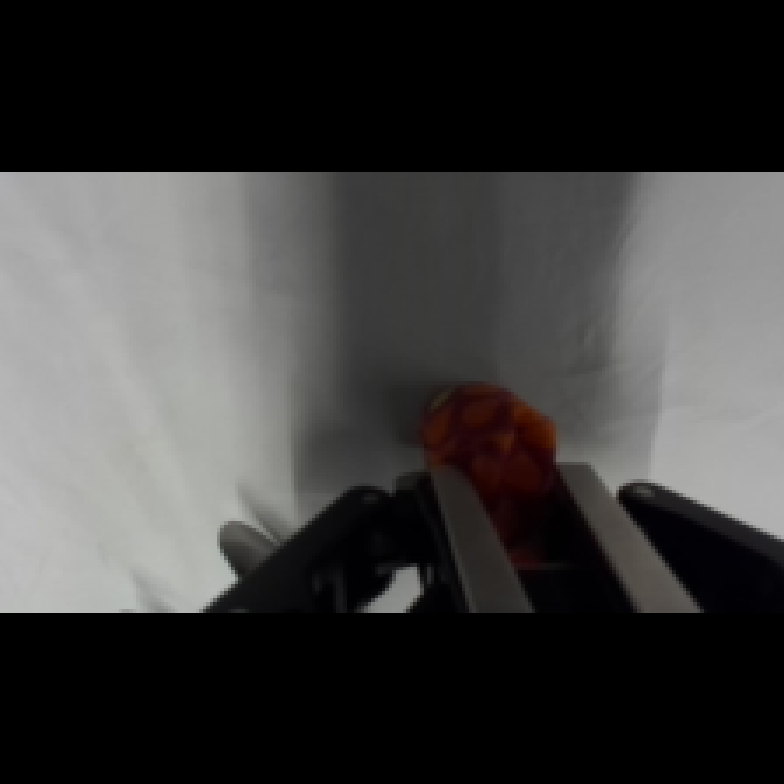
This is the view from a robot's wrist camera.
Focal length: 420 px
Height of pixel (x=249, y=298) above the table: 0.0 centimetres
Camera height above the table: 15.3 centimetres
